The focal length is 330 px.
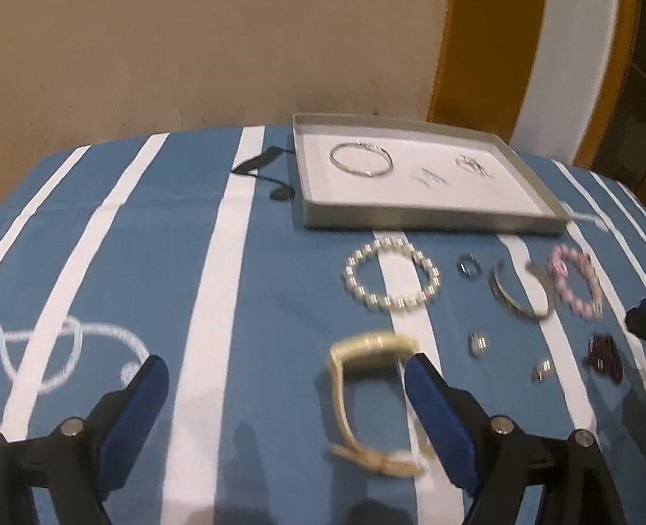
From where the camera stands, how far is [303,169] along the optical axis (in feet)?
1.011

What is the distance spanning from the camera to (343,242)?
0.259m

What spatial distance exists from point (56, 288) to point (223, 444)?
18.8cm

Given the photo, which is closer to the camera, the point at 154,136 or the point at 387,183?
the point at 387,183

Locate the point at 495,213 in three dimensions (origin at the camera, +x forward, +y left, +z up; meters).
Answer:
(0.266, -0.158, 0.045)

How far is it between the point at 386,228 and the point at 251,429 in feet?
0.627

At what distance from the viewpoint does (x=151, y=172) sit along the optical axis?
0.316 meters

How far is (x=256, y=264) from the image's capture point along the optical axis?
0.773ft

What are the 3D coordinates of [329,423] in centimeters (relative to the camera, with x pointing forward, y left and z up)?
(16.2, -0.5, -8.7)

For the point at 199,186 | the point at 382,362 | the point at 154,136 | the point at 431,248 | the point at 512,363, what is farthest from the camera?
the point at 154,136

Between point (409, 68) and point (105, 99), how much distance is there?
1.484 ft

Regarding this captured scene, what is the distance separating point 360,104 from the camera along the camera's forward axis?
439mm

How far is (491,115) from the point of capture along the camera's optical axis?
43.6 cm

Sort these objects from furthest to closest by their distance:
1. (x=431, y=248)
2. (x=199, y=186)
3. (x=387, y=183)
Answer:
(x=387, y=183)
(x=199, y=186)
(x=431, y=248)

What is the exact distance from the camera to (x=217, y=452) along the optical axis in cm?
14.3

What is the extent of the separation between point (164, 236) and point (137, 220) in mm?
41

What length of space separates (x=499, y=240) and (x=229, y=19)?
1.350 ft

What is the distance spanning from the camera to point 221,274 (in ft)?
0.743

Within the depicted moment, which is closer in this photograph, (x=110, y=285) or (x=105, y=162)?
(x=110, y=285)

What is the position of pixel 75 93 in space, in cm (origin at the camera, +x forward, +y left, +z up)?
(34.3, 37.1, 26.9)

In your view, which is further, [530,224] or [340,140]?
[340,140]

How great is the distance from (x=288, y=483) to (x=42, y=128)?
2.015ft

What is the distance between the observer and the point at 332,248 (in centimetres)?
25.4
